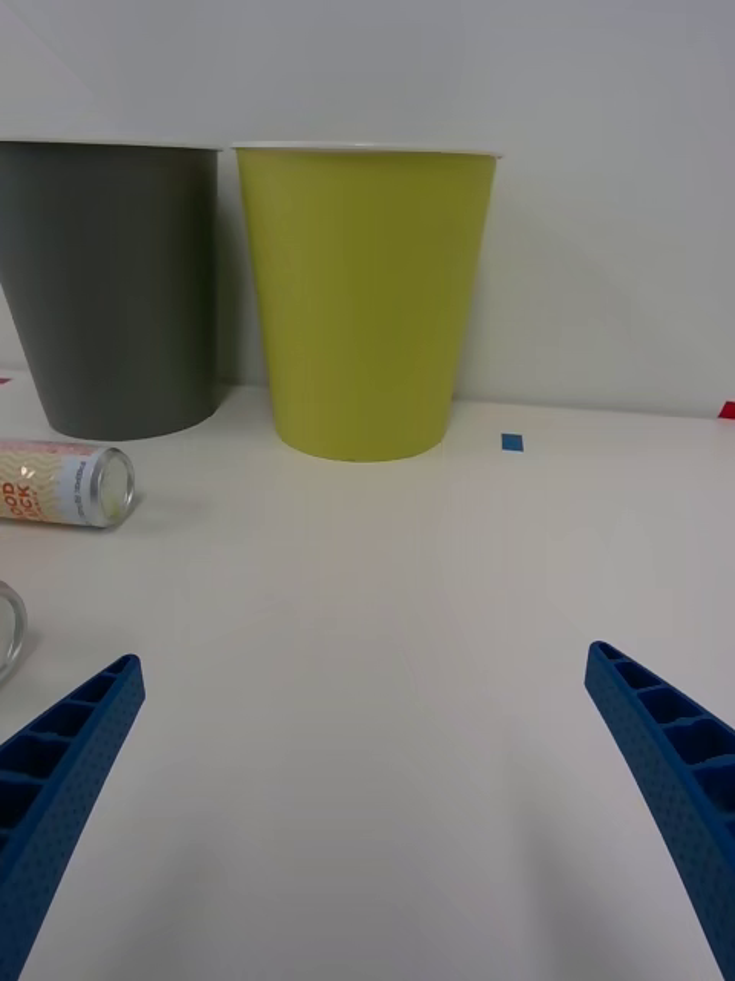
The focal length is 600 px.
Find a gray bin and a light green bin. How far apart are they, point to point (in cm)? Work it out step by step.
Gray bin: at (115, 292), depth ~ 46.1 cm
Light green bin: at (369, 301), depth ~ 43.2 cm
Offset across the image ~ 19.7 cm
Depth offset = 46.1 - 43.2 = 2.9 cm
Total distance = sqrt(offset across the image**2 + depth offset**2) = sqrt(19.7**2 + 2.9**2) = 19.9 cm
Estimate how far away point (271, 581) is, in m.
0.354
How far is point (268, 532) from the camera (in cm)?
40.2
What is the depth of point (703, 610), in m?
0.340
